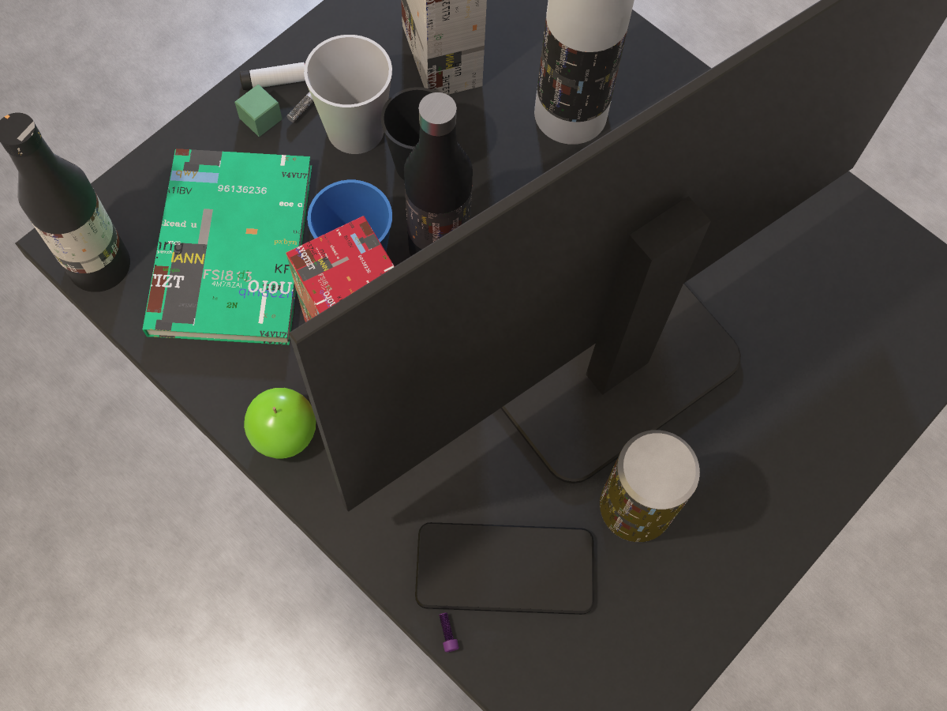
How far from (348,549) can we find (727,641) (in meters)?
0.34

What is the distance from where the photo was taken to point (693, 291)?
1.10 metres

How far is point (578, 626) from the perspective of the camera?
0.97 meters

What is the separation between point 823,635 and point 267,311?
1.21 m

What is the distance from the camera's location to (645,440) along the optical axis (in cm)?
91.0

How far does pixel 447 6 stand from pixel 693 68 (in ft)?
0.98

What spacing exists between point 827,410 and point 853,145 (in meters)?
0.24

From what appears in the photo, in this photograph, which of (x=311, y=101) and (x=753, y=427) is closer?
(x=753, y=427)

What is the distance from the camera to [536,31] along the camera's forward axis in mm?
1212

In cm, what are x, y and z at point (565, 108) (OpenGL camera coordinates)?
(9.0, 24.1, -110.5)

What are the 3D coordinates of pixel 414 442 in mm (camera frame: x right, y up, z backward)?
(-46, -69, -887)

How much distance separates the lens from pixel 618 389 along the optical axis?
1.05m

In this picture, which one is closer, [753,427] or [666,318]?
[666,318]

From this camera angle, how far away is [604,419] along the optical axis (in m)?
1.03

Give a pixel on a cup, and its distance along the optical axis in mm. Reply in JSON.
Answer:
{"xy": [349, 83], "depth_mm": 1137}

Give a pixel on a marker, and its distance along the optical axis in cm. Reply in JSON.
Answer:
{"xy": [272, 76], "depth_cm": 116.2}

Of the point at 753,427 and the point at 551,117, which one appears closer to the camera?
the point at 753,427

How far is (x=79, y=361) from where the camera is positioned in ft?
6.58

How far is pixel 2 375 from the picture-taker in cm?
199.1
